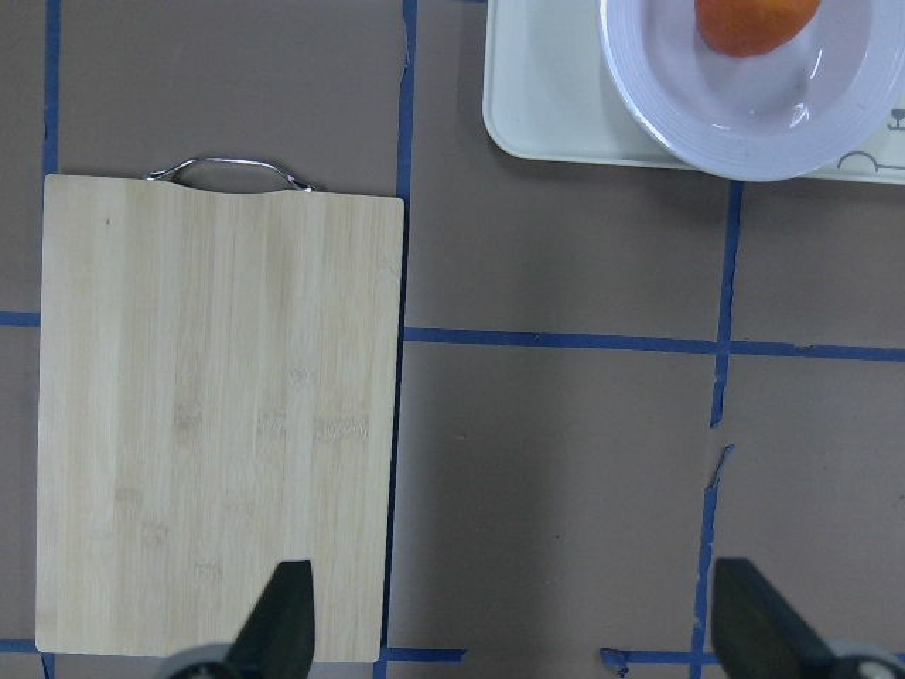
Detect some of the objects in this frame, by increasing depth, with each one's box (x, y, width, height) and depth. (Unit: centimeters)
- wooden cutting board: [37, 175, 366, 487], 45.6 cm
- white tray: [484, 0, 421, 184], 46.4 cm
- white plate: [598, 0, 307, 181], 47.5 cm

